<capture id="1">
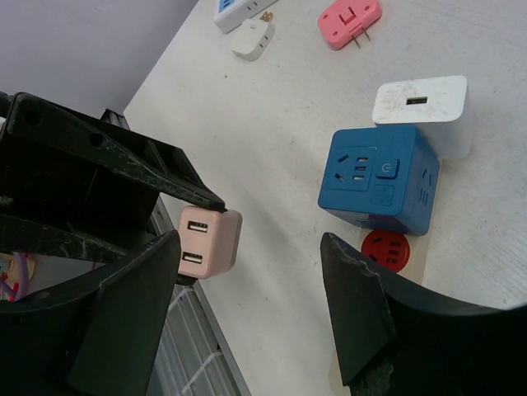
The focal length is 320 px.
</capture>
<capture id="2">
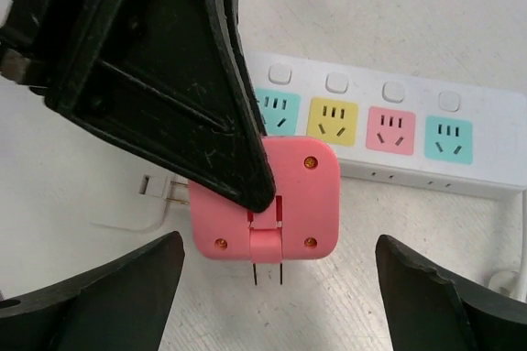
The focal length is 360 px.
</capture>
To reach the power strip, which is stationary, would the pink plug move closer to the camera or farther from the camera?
Farther

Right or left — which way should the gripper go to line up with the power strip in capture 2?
Right

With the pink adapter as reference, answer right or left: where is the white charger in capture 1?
Left

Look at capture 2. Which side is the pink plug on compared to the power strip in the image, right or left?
Left

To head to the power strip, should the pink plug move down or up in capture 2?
Up

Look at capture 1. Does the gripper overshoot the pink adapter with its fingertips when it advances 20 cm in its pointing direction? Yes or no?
No

